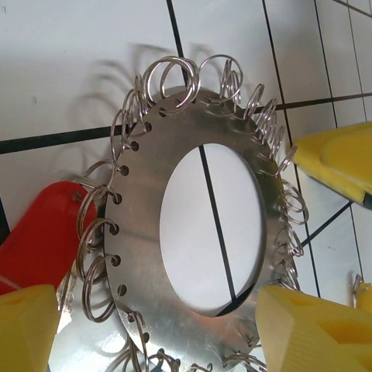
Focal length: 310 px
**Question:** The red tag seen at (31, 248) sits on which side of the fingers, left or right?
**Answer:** Confirmed: left.

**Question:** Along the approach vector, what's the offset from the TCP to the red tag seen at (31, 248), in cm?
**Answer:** About 0.7 cm along the axis.

